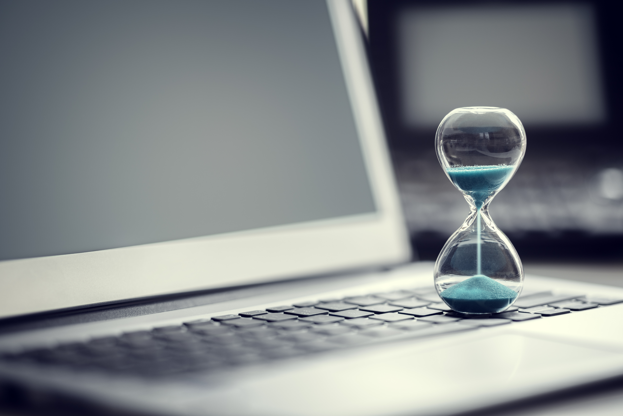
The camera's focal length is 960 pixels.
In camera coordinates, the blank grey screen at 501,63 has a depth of 136 cm.
